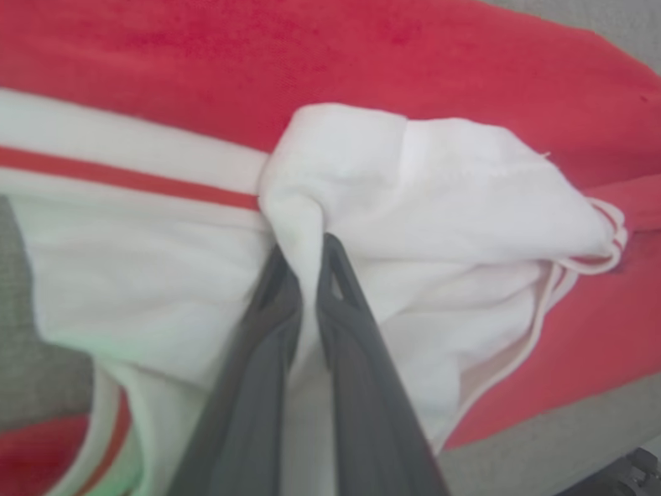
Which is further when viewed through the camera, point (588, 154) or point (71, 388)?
point (588, 154)

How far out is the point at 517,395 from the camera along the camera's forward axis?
15.9 centimetres

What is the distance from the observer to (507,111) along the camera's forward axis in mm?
153

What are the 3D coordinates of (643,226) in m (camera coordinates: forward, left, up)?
(0.183, -0.140, 0.010)

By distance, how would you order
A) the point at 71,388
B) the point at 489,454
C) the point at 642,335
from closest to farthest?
the point at 71,388 < the point at 489,454 < the point at 642,335

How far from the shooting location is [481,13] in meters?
0.148

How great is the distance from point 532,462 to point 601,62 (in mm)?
168

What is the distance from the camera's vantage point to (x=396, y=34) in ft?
0.434

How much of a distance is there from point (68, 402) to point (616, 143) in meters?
0.214

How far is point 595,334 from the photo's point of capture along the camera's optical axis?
17.3 centimetres

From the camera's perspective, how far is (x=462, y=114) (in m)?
0.146

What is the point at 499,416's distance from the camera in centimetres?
15.6

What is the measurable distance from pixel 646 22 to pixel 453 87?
147mm

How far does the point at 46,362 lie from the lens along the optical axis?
92 mm

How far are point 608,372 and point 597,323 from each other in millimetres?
21

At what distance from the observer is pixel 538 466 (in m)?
0.162

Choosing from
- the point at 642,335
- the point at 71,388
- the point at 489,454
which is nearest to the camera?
the point at 71,388

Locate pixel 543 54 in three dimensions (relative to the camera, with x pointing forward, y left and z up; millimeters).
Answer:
(160, -85, 78)

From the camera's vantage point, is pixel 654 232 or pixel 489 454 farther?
pixel 654 232

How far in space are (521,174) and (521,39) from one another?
5.6 cm

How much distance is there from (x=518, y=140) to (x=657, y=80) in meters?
0.105

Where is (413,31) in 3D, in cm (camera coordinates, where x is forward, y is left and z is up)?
(13.5, -2.8, 7.4)

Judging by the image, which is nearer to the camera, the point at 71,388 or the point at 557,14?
the point at 71,388
